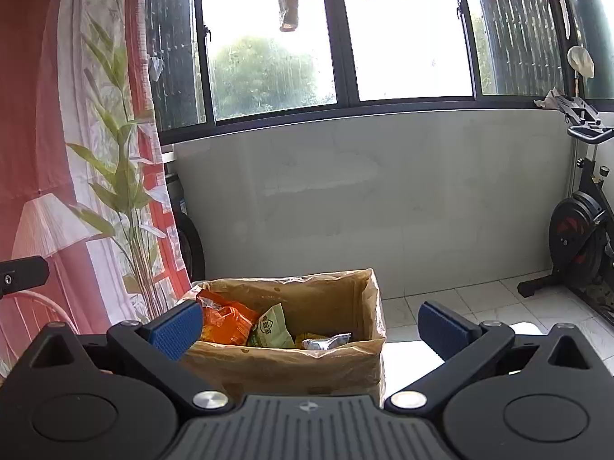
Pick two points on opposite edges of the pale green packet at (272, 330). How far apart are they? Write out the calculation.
Real size ≈ 5.9 cm
Edges: (249, 338), (286, 326)
Apparent size = √((286 − 249)² + (338 − 326)²) = 39 px
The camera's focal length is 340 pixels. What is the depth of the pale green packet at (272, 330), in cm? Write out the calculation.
Depth = focal length × real size / apparent size = 340 × 5.9 / 39 = 51.4 cm
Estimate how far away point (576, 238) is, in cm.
127.3
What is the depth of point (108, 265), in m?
0.695
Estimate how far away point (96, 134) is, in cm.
66.6
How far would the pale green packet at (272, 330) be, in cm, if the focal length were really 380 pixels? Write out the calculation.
Depth = focal length × real size / apparent size = 380 × 5.9 / 39 = 57.5 cm
